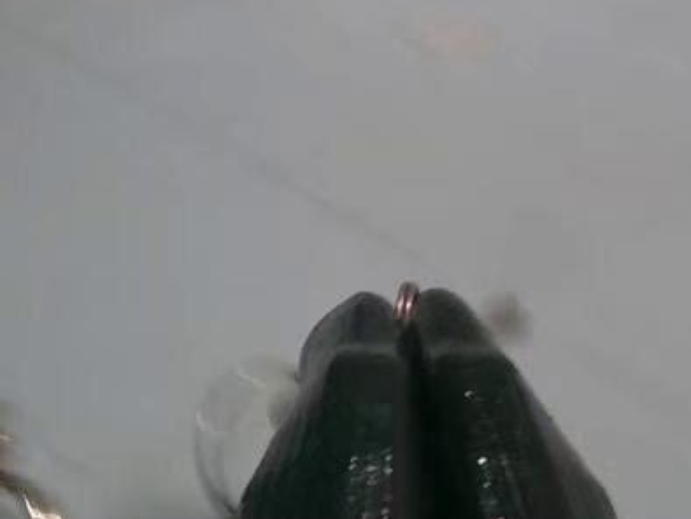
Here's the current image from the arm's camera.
Where along the depth axis is pixel column 453, row 155, counting from the camera?
Around 26.3 cm
Compute the depth of pixel column 416, row 335 in camera coordinates.
Around 8.3 cm
Work out how far pixel column 390, row 123 is from the camera's viewpoint.
Around 28.3 cm
